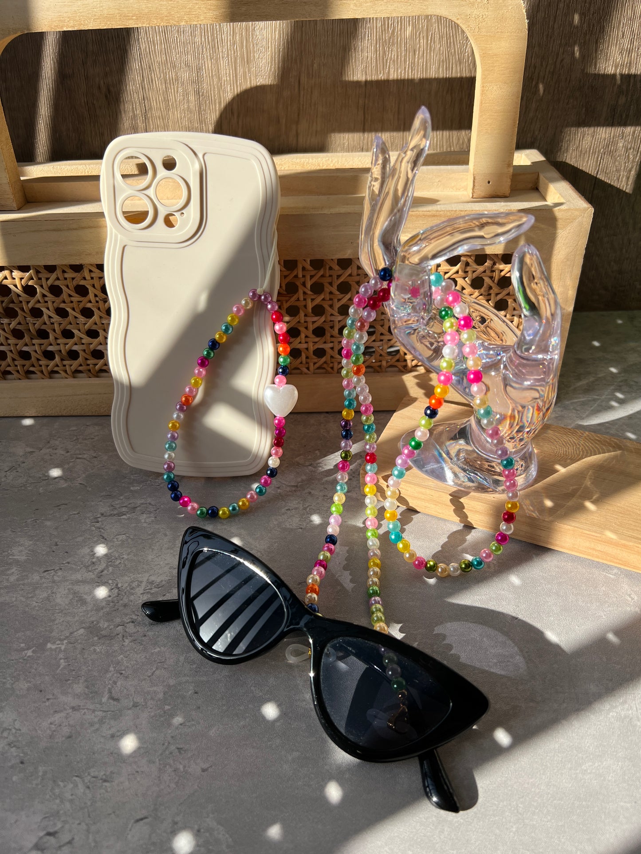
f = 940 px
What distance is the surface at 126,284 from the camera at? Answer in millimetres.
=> Approximately 462 millimetres.
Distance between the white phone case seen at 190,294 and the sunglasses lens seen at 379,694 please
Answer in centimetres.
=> Approximately 21.3 centimetres.
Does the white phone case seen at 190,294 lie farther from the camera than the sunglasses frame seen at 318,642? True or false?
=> True.
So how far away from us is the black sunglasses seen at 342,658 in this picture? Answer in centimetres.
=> Approximately 37.1 centimetres.
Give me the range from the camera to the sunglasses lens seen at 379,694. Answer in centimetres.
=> Approximately 36.3 centimetres.
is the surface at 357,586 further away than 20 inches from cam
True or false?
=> False.
